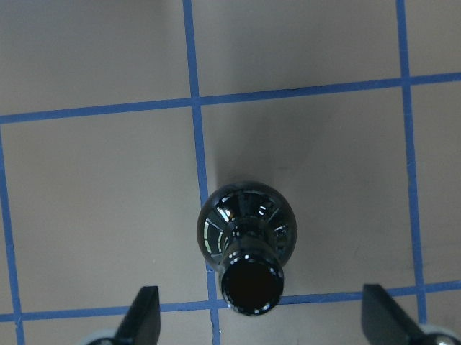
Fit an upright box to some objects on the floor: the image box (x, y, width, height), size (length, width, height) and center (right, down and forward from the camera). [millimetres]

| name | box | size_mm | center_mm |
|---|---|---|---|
| black glass bottle | [197, 182, 100, 133] | [67, 55, 250] | [12, 34, 262] |

